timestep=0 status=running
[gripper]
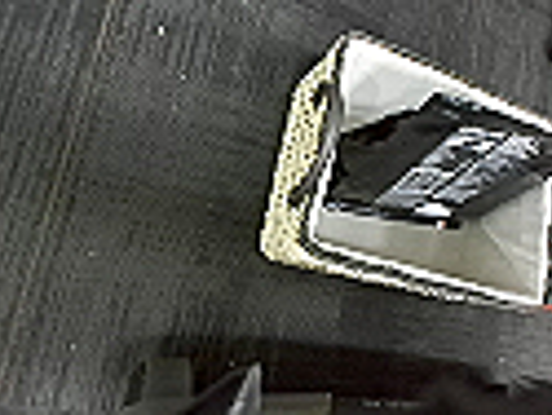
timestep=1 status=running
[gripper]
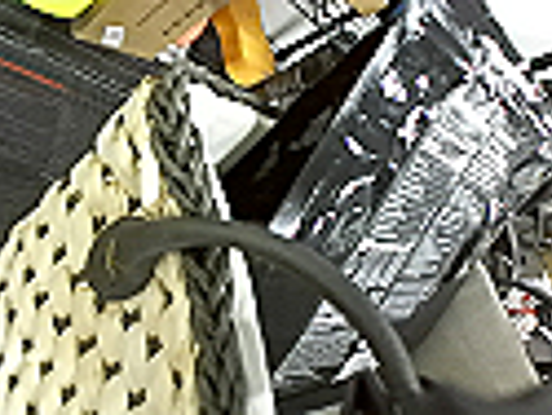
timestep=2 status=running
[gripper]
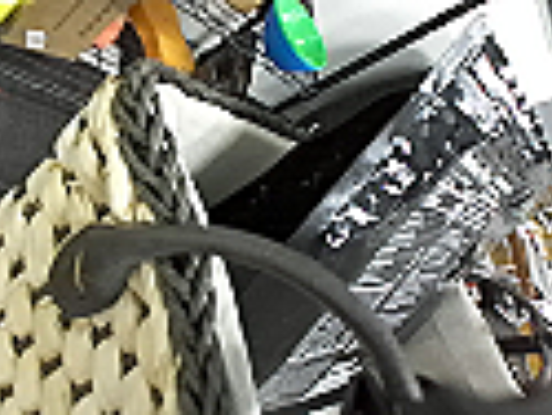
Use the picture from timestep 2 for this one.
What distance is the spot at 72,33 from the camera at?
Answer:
The camera depth at the spot at 72,33 is 84.1 cm.
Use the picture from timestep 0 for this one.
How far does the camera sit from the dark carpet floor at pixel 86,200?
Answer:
The distance between the lens and the dark carpet floor at pixel 86,200 is 53.4 cm.
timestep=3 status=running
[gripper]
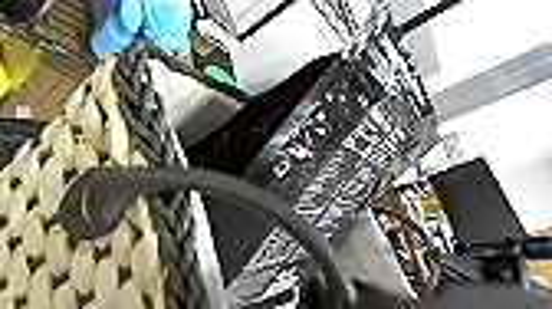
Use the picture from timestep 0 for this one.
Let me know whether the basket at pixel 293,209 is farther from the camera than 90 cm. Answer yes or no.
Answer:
no
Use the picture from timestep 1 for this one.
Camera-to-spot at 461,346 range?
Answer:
The range from the camera to the spot at 461,346 is 36.4 cm.
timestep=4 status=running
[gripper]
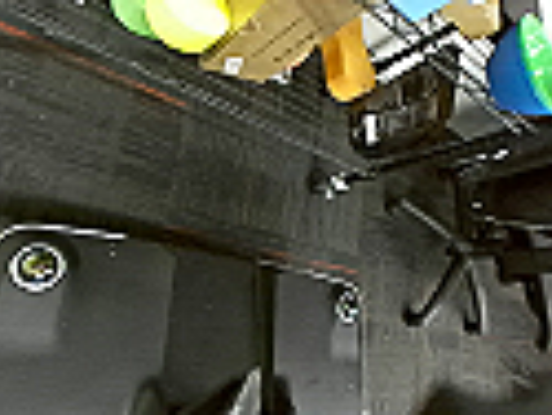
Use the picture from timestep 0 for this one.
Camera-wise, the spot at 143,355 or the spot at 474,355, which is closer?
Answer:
Between the spot at 143,355 and the spot at 474,355, the one more in the foreground is the spot at 143,355.
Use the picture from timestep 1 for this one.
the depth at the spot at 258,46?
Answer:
The depth of the spot at 258,46 is 93.2 cm.
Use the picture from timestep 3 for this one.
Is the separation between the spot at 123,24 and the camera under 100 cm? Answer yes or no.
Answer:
yes
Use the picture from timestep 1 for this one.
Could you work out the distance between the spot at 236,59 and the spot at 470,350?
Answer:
The segment joining the spot at 236,59 and the spot at 470,350 has a length of 78.1 cm.
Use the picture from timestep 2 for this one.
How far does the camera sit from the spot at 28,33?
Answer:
The spot at 28,33 appears at a camera distance of 81.7 cm.
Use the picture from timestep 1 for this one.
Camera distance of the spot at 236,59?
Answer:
The spot at 236,59 appears at a camera distance of 91.7 cm.
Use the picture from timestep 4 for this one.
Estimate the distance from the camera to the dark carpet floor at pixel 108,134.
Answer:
The range from the camera to the dark carpet floor at pixel 108,134 is 86.1 cm.
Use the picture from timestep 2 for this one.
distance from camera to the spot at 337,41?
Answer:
Measured from the camera, the spot at 337,41 is 126.3 cm away.
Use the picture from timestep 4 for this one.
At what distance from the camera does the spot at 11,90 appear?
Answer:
From where the picture was taken, the spot at 11,90 is about 77.0 cm away.
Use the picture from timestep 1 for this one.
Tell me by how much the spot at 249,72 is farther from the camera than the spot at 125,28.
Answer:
The additional distance from the camera to the spot at 249,72, beyond the spot at 125,28, is 22.4 cm.
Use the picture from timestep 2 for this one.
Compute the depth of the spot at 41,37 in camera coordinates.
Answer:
The spot at 41,37 lies at roughly 83.1 cm from the camera.
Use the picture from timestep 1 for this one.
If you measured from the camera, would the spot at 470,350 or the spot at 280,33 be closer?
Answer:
Between the spot at 470,350 and the spot at 280,33, the one more in the foreground is the spot at 470,350.
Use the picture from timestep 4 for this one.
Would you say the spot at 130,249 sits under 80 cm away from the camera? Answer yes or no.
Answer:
yes
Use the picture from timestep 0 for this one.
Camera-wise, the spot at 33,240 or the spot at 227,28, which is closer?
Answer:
Measured from the camera, the closer of the spot at 33,240 and the spot at 227,28 is the spot at 33,240.
